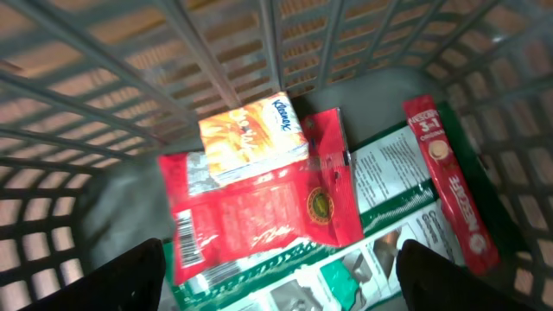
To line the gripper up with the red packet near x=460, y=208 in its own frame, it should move 15.7cm right and 7.4cm down.
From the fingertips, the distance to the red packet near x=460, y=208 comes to 21.4cm.
